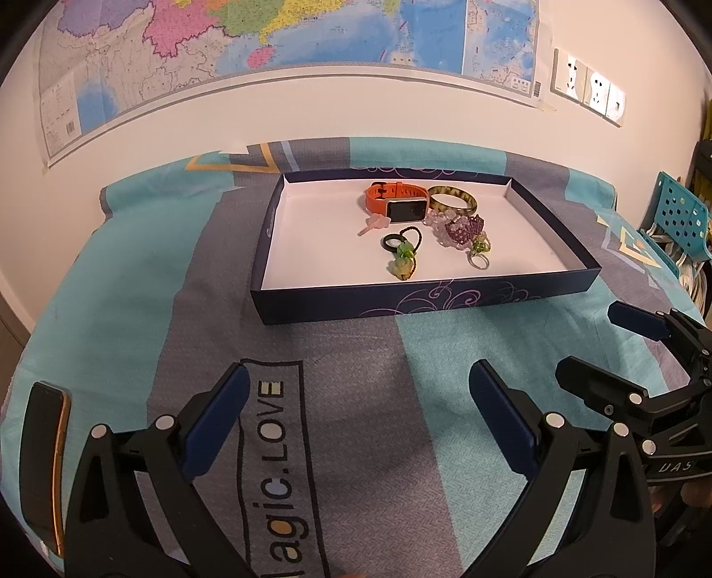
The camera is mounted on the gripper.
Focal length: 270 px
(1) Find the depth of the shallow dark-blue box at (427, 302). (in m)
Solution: 0.176 m
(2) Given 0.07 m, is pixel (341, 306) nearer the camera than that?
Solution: no
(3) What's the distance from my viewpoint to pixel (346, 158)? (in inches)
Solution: 13.7 in
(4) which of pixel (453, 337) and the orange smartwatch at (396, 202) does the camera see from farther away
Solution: the orange smartwatch at (396, 202)
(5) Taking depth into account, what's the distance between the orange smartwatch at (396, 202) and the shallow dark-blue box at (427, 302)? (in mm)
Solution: 111 mm
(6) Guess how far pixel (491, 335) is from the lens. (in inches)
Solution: 6.8 in
